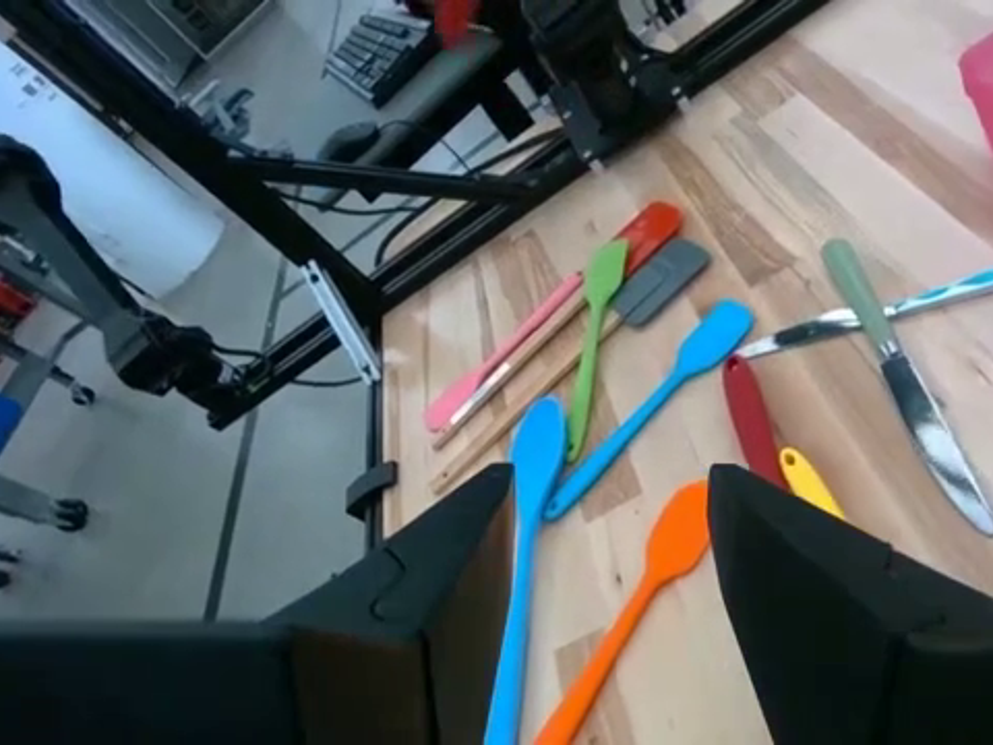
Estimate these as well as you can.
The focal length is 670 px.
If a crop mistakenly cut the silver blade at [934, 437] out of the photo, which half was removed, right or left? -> right
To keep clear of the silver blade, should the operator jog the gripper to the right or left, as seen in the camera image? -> left
